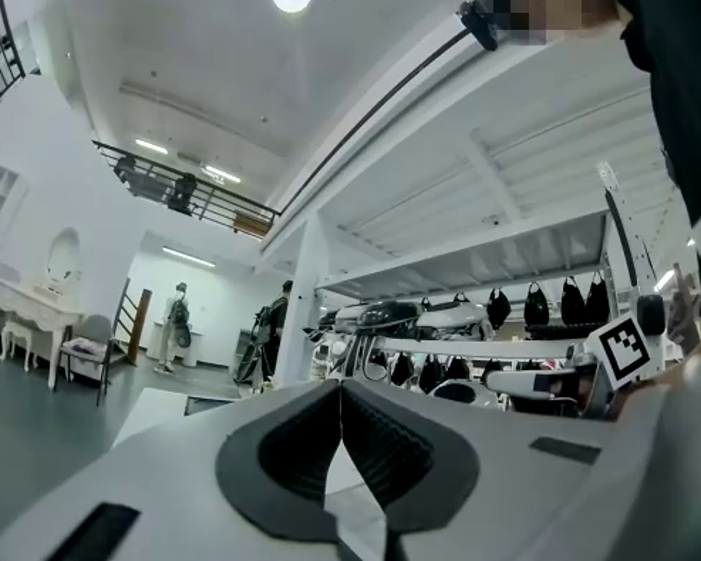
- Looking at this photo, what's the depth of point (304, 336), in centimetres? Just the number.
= 178.4
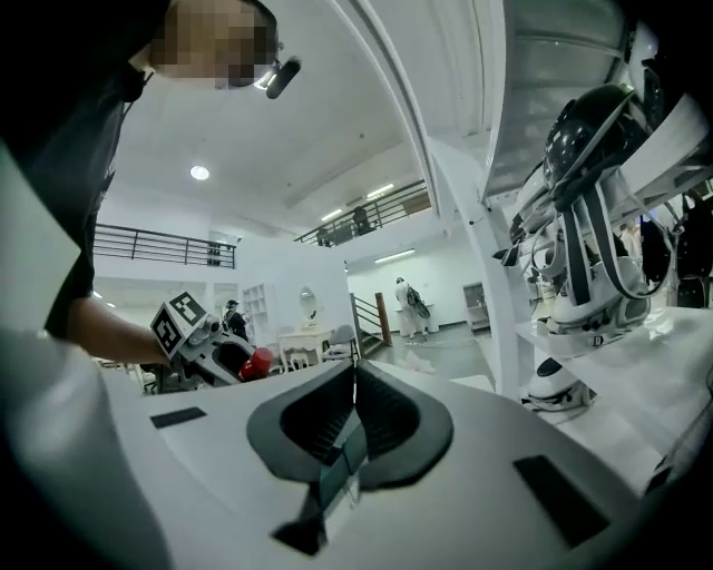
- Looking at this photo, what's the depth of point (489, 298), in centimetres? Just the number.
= 97.3
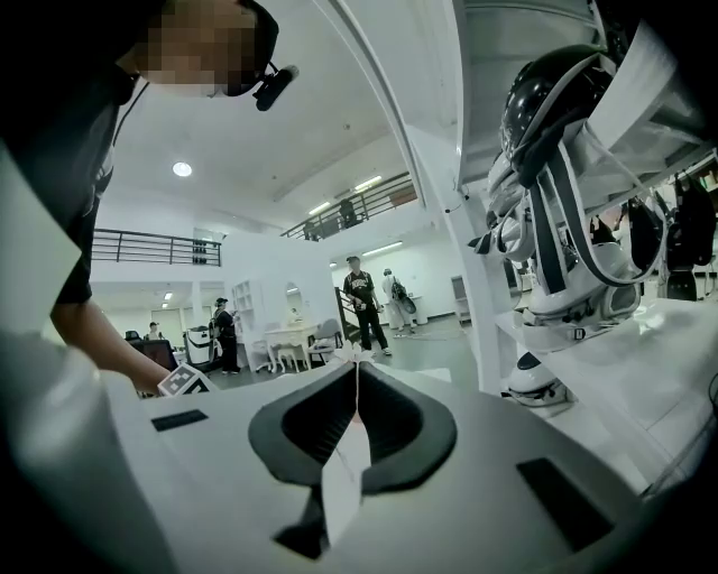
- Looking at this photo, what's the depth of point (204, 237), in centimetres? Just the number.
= 467.2
